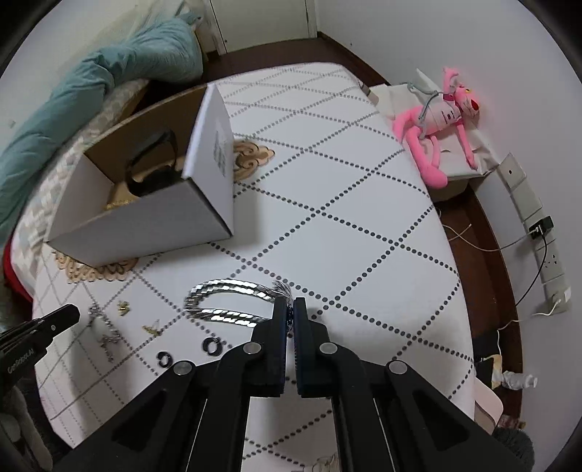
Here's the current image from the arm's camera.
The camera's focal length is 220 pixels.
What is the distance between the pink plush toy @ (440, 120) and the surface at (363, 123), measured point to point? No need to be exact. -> 0.50 metres.
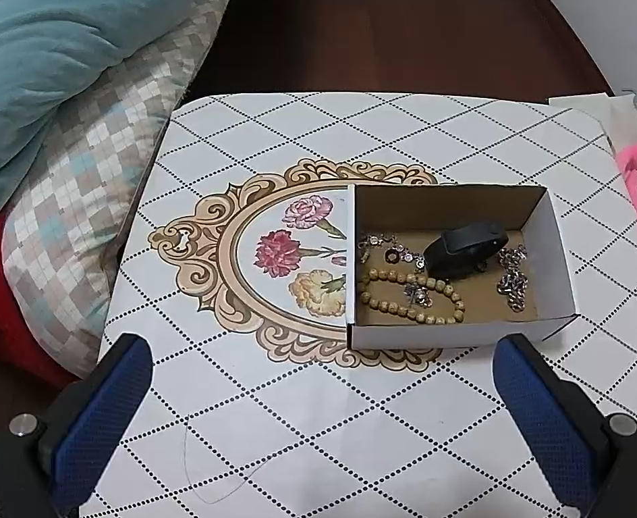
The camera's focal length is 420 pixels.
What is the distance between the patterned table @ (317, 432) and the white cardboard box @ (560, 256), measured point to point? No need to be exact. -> 0.24 metres.
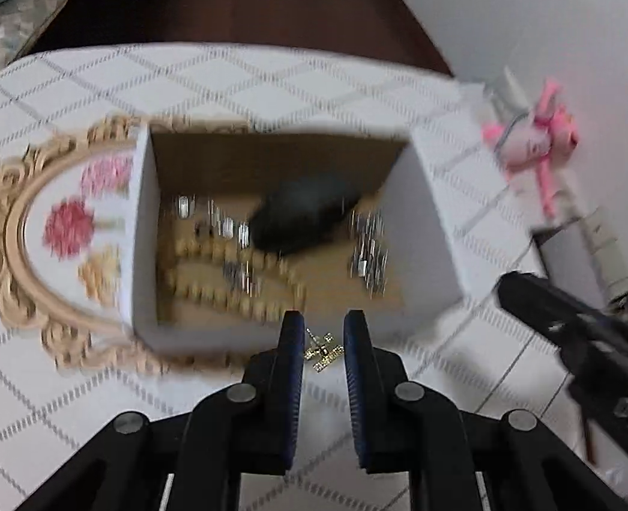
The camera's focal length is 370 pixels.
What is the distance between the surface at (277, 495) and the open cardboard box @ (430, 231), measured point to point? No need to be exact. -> 0.19 metres.
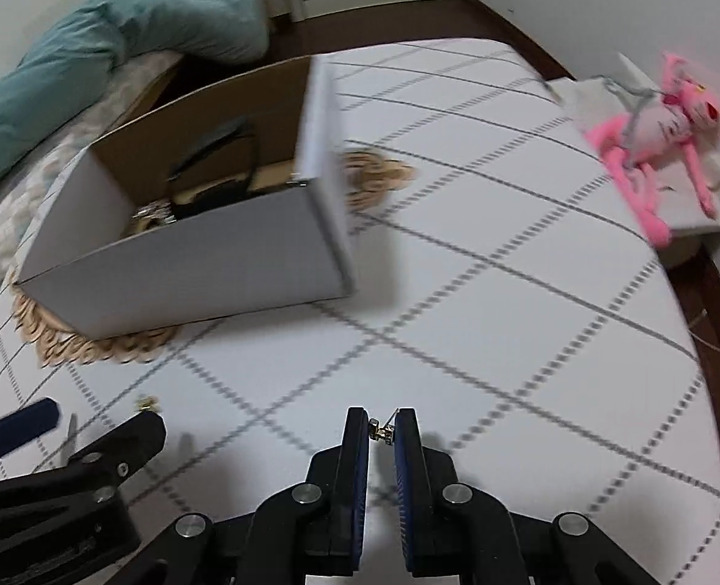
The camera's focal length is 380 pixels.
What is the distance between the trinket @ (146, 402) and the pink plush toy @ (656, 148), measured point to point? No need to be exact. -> 0.78 metres.
